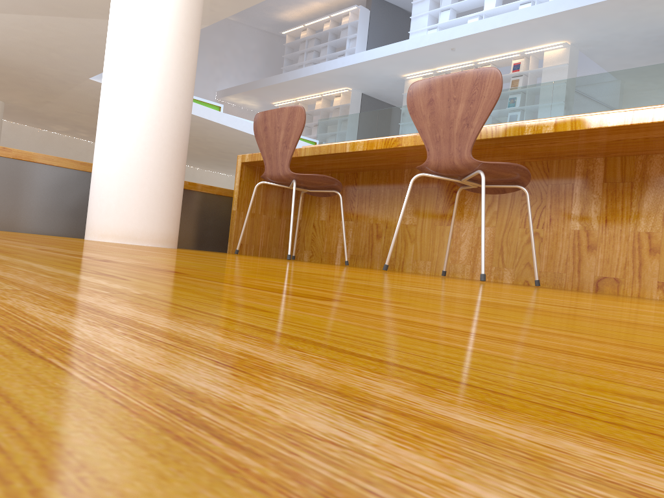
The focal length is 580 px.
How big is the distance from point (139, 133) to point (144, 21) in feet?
1.68

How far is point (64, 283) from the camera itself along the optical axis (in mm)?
236

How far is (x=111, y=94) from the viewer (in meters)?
2.63

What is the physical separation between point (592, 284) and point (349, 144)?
125cm

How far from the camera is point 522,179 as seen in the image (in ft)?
6.75

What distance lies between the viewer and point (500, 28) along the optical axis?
31.5 feet

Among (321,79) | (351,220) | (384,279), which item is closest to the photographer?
(384,279)

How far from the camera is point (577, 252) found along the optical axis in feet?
7.85

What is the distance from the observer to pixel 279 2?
14739 mm

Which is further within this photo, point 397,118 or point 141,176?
point 397,118

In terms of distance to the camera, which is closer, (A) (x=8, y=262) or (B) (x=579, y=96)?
(A) (x=8, y=262)

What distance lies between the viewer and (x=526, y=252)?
101 inches

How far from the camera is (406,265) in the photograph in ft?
10.00

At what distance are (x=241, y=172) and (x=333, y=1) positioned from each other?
12.5 meters

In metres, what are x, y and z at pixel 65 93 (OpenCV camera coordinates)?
(-4.68, -2.74, 10.11)

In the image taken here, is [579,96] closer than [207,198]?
No

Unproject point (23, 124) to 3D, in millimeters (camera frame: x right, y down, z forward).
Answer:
(-6777, -2744, 12640)

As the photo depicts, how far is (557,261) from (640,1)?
7.61 meters

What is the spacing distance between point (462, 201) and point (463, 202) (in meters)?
0.01

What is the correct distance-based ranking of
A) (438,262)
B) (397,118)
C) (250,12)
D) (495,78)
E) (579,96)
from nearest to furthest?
1. (495,78)
2. (438,262)
3. (579,96)
4. (397,118)
5. (250,12)

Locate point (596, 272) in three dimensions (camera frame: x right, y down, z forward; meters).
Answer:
(1.07, 0.09, 2.33)

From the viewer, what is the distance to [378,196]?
127 inches

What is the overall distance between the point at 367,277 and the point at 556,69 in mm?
10420
